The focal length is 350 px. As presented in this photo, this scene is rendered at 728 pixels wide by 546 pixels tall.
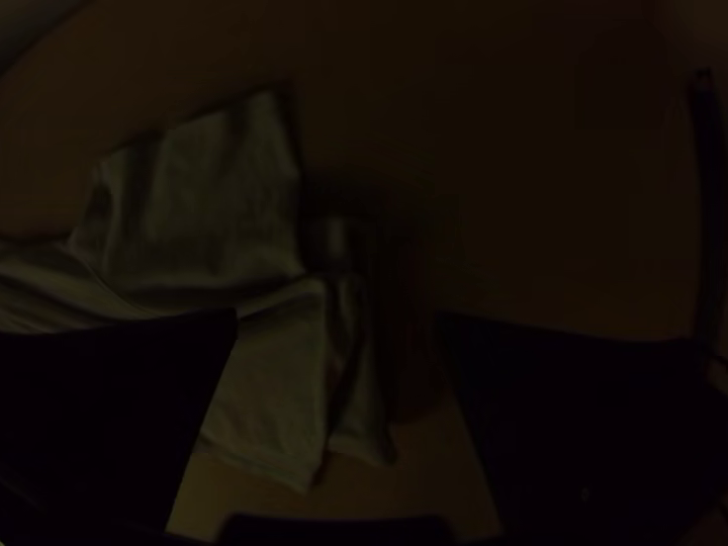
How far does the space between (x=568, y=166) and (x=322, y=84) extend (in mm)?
162

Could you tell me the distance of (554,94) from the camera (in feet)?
0.57

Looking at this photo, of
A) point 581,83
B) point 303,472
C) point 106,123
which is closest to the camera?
point 581,83

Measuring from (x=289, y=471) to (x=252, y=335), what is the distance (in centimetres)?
13.5

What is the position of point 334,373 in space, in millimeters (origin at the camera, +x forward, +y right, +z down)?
(215, -18, 65)

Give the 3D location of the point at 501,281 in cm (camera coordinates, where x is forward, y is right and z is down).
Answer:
(20.5, 8.5, 0.7)

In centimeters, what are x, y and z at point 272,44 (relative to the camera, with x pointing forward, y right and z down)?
(17.7, -5.5, -14.1)

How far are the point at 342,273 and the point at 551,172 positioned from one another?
0.14 m

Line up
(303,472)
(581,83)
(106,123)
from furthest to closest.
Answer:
1. (303,472)
2. (106,123)
3. (581,83)

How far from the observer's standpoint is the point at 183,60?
18.0 cm

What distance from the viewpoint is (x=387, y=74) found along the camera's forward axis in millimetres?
179

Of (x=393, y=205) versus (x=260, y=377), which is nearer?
(x=393, y=205)

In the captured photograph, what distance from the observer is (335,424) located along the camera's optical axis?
0.23 meters

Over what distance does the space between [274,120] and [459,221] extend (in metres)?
0.12

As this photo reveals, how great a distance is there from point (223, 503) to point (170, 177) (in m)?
0.31

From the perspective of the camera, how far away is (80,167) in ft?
0.66

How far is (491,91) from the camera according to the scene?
177mm

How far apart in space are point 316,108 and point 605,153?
19.1 centimetres

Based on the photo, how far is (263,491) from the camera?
26.5 centimetres

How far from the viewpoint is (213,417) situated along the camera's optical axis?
0.24 metres

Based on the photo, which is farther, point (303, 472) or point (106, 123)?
point (303, 472)

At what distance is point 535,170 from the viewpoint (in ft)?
0.61

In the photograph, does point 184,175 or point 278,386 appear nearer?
point 184,175
